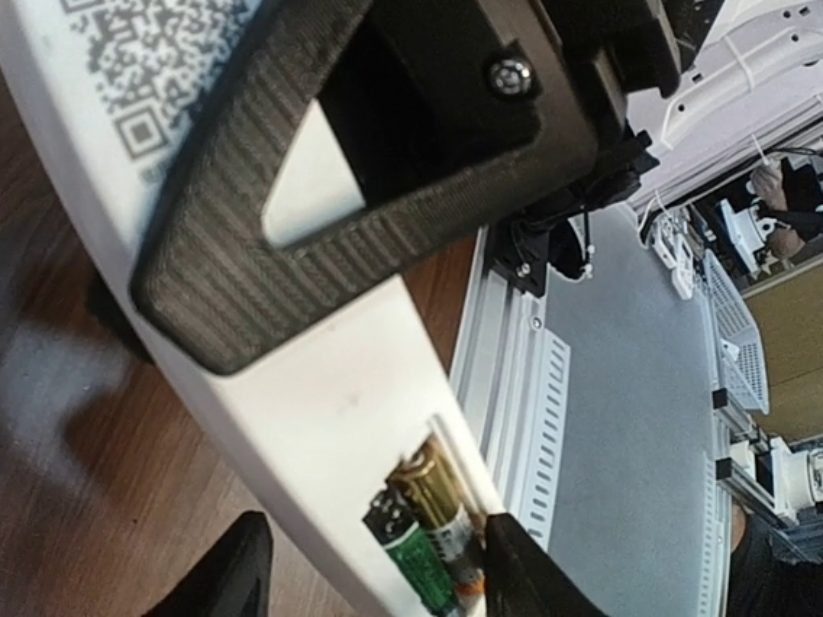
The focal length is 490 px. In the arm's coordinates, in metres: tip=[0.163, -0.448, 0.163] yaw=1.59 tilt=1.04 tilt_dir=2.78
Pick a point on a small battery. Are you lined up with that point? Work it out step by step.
Small battery: pixel (399, 533)
Going straight down, the gripper lands at: (377, 537)
Gap right in the image ≈ -0.008 m, ignoring height (the point only appears right of the landing spot because of the viewpoint)
Gap up in the image ≈ 0.001 m
Image right, in the arm's axes = (cos(yaw), sin(yaw)) = (cos(1.59), sin(1.59)) = (-0.019, 1.000)
Image up, in the arm's axes = (-sin(yaw), cos(yaw)) = (-1.000, -0.019)
Move = gap right * image right + gap up * image up = -0.008 * (-0.019, 1.000) + 0.001 * (-1.000, -0.019) = (-0.001, -0.008) m
New position = tip + move = (0.163, -0.448) + (-0.001, -0.008) = (0.162, -0.456) m
Distance to move = sqrt((-0.001)^2 + (-0.008)^2) = 0.008 m
Lined up (within 0.02 m)? 0.008 < 0.02, so yes
